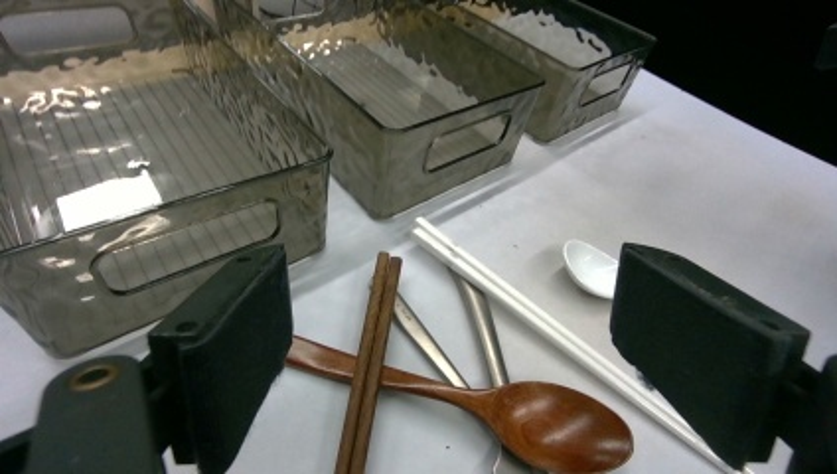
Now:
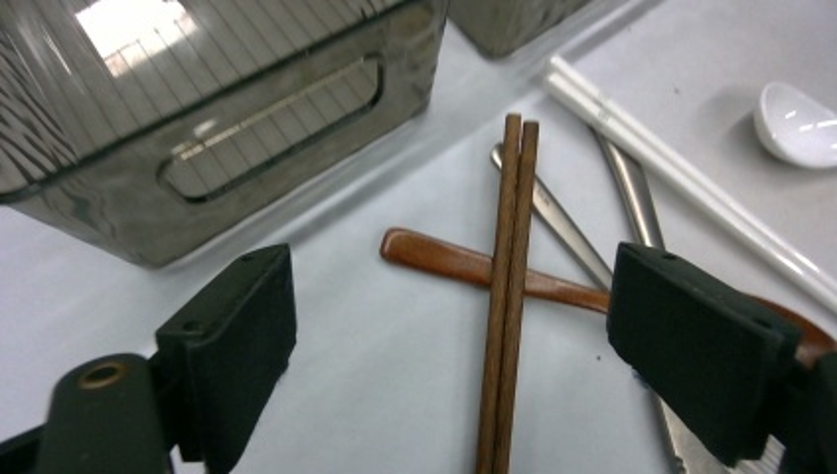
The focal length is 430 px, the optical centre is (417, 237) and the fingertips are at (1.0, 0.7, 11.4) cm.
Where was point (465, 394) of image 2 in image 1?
out of view
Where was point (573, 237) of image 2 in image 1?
[429, 346]
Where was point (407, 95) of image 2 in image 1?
[306, 236]
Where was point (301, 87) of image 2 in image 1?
[217, 215]
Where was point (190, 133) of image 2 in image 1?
[124, 234]
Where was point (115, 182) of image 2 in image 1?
[55, 264]
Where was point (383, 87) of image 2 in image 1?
[281, 225]
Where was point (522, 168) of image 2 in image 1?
[385, 289]
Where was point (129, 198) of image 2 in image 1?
[61, 280]
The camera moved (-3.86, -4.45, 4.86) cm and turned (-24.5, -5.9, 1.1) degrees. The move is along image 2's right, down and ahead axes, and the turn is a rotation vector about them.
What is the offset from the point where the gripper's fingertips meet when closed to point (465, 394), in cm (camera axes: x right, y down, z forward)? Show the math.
Same point in image 1: out of view, so can't triangulate
Estimated depth ≈ 17.3 cm
Right of the camera = (x - centre x) * depth / focal length = (465 - 417) * 17.3 / 430 = 1.9 cm
Down from the camera = (y - centre y) * depth / focal length = (394 - 237) * 17.3 / 430 = 6.3 cm
Offset = (right, down, depth) - fingertips = (1.9, 6.3, 17.3) - (1.0, 0.7, 11.4) = (0.9, 5.6, 5.9) cm
Between the fingers? no
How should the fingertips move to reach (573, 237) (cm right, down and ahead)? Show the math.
Same point in image 1: (429, 346)
Lens distortion: small
Without the rotation = (429, 346) rotated by (24.5, 5.9, -1.1) degrees = (474, 158)
Parallax in x = 474 - 573 = -99 px
Pixels from centre = 474 - 417 = 57 px
Depth = (focal length * move right - pixels from centre * move ahead) / parallax = (430 * (-3.86) - 57 * 4.86) / (-99) = (-1659.8 - 277.02) / (-99) = -1936.82 / (-99) = 19.6 cm
Right of the camera = (x - centre x) * depth / focal length = (573 - 417) * 19.6 / 430 = 7.1 cm
Down from the camera = (y - centre y) * depth / focal length = (237 - 237) * 19.6 / 430 = 0.0 cm
Offset = (right, down, depth) - fingertips = (7.1, 0.0, 19.6) - (1.0, 0.7, 11.4) = (6.1, -0.7, 8.2) cm
Between the fingers? no
